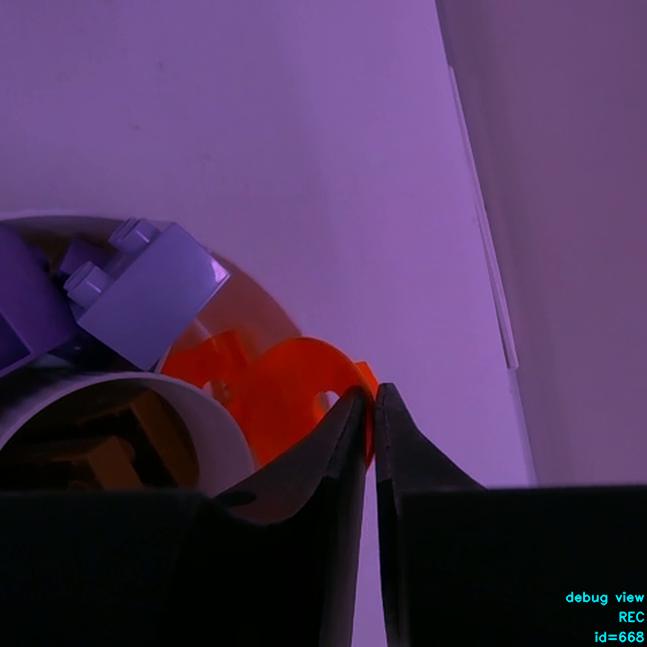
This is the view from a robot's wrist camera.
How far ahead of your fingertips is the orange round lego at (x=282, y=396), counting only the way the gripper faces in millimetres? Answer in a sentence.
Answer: Counting only the direction the gripper points, the orange round lego at (x=282, y=396) is ahead of the jaw tips by 9 mm.
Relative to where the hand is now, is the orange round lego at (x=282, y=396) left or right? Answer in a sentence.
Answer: The lateral correction needed for the orange round lego at (x=282, y=396) is to the left.
